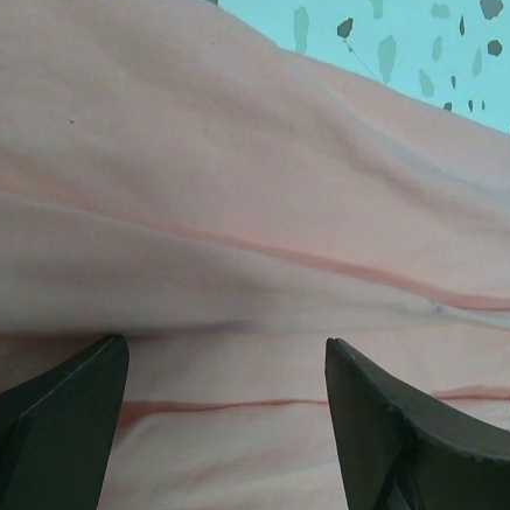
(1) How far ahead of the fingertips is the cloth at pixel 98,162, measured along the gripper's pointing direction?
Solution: 0.038 metres from the fingertips.
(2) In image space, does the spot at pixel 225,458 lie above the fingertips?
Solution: No.
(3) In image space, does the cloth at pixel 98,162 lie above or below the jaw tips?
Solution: In the image, the cloth at pixel 98,162 is above the jaw tips.
